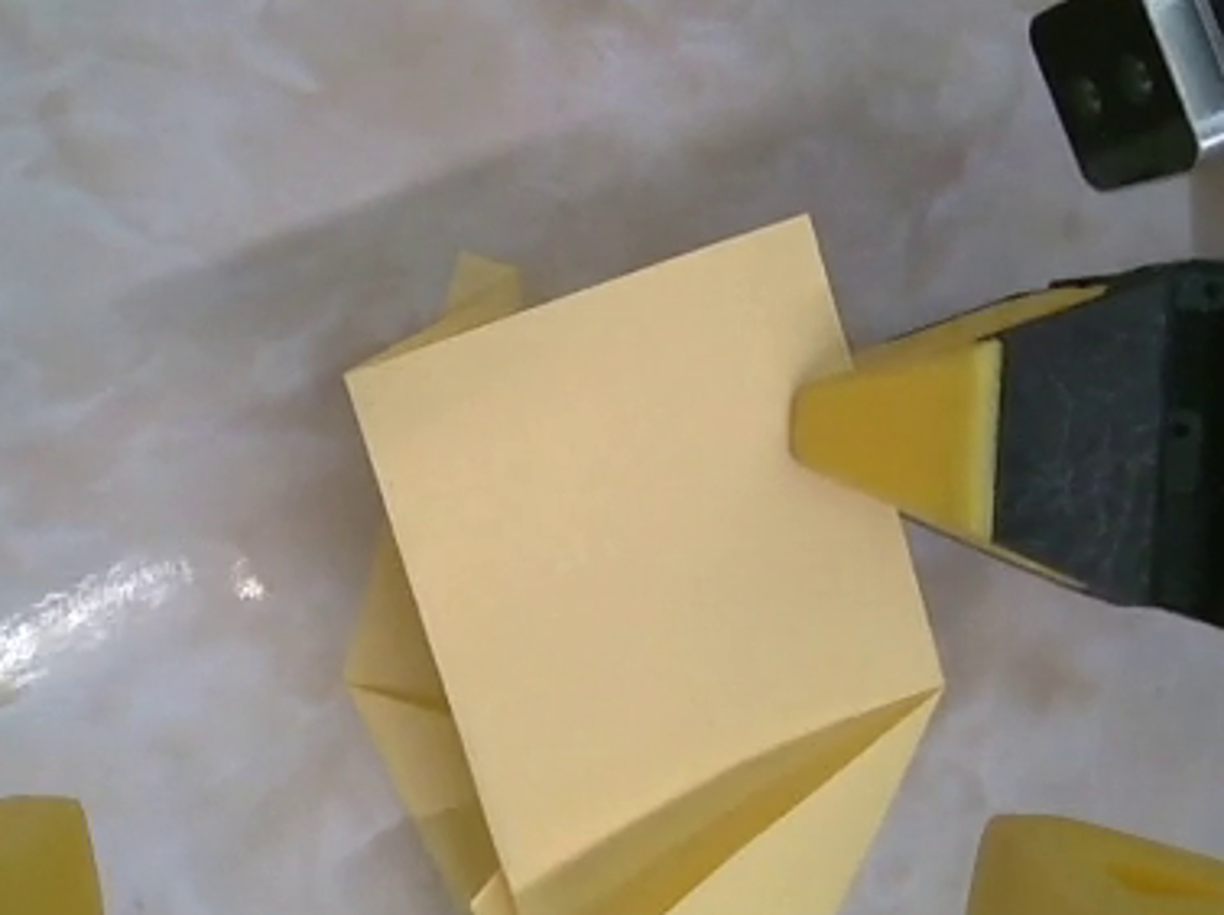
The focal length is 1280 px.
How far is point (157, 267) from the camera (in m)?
0.246
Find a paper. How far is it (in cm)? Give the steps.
Position in the image: (647, 660)
Edge pixels: (394, 772), (922, 612)
Size in the image = sqrt((922 - 394)^2 + (772 - 612)^2) = 552 px
Actual size ≈ 10.9 cm
Distance = focal length * actual size / size in the image = 1280 * 10.9 / 552 = 25.3 cm
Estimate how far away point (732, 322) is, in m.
0.239
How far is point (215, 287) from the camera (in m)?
0.251
